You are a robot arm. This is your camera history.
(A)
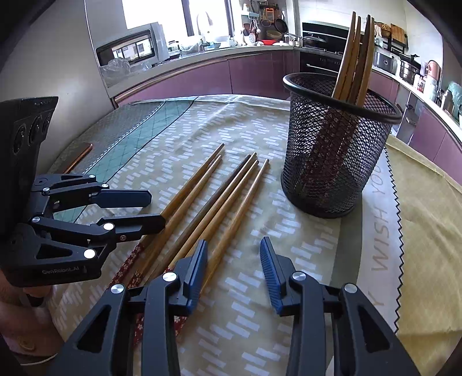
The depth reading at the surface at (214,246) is 0.130 metres.
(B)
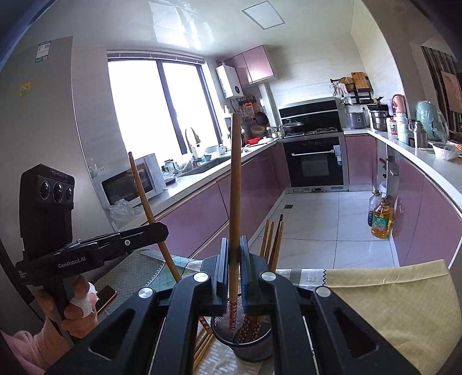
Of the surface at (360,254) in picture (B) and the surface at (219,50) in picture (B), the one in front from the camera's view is the surface at (360,254) in picture (B).
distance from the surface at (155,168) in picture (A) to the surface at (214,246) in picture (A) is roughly 0.128 metres
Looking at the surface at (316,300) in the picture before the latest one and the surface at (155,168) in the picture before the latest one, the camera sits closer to the surface at (316,300) in the picture before the latest one.
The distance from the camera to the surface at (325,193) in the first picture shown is 0.119 metres.
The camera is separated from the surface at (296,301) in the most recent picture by 0.060 metres.
